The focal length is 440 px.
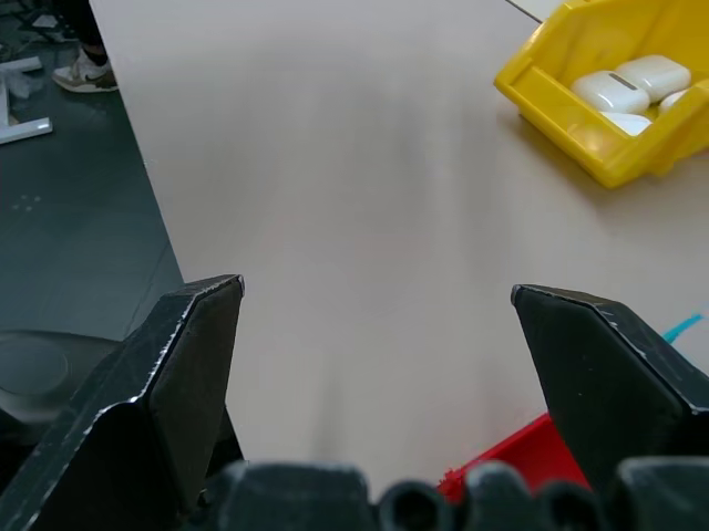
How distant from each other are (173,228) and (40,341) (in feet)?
0.699

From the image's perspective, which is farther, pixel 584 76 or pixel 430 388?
pixel 584 76

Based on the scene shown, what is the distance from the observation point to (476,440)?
0.183 metres

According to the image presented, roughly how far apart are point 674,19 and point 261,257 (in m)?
0.350

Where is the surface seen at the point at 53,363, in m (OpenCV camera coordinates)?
(-0.233, 0.078, 0.341)

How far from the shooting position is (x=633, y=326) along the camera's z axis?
0.069 m

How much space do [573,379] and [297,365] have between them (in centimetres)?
14.1

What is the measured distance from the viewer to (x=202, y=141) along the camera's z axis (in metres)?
0.294

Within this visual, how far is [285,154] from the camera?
28.9 centimetres

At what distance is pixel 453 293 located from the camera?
0.748ft

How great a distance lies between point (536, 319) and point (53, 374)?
14.44 inches

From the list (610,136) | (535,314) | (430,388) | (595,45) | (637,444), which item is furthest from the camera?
(595,45)

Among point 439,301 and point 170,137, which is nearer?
point 439,301

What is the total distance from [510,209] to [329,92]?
0.537 feet

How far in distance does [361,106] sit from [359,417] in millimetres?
226

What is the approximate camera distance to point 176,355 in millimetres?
62

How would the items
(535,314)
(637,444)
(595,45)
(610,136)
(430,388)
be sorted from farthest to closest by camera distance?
1. (595,45)
2. (610,136)
3. (430,388)
4. (535,314)
5. (637,444)

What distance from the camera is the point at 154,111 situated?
0.312 metres

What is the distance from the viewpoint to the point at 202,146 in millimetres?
291

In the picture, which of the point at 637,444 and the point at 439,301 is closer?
the point at 637,444

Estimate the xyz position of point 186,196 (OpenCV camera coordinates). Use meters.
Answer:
(-0.097, -0.041, 0.263)

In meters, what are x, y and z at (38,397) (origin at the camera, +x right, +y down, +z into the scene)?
(-0.226, 0.097, 0.315)

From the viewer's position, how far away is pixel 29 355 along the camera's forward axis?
13.42 inches
